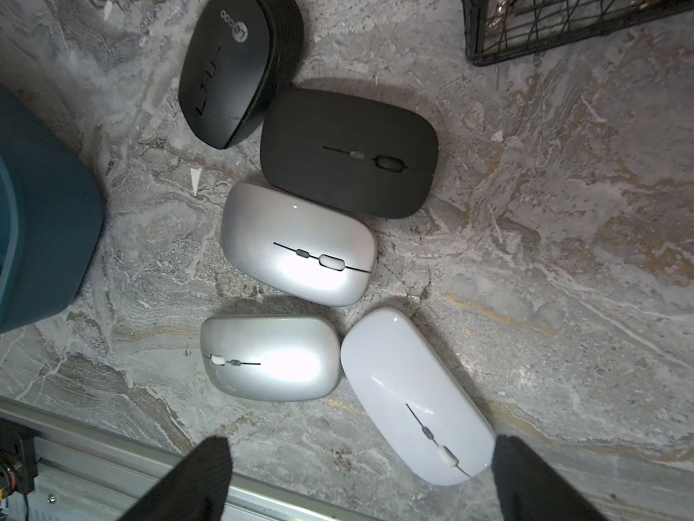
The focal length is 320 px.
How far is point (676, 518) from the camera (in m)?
0.18
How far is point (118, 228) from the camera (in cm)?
26.5
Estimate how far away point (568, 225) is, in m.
0.17
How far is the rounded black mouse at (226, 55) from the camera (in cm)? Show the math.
Actual size ≈ 6.1 cm
Opposite edges: (191, 38), (286, 85)
Apparent size = √((286 − 191)² + (85 − 38)²) = 106 px
Depth = focal length × actual size / apparent size = 320 × 6.1 / 106 = 18.4 cm
